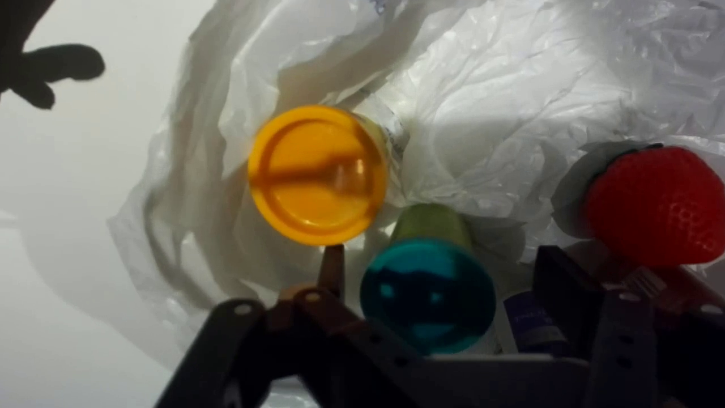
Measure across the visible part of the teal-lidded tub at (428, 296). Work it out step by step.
Actual size ≈ 4.7 cm
Edges: (385, 248), (493, 318)
Apparent size = √((493 - 385)² + (318 - 248)²) = 129 px
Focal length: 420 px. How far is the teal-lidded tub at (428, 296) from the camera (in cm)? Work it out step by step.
Depth = focal length · actual size / apparent size = 420 · 4.7 / 129 = 15.3 cm
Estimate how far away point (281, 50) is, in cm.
12.9
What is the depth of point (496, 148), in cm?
17.5
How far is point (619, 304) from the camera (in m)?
0.115
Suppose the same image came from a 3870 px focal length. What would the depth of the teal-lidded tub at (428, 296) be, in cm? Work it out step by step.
Depth = focal length · actual size / apparent size = 3870 · 4.7 / 129 = 141.0 cm
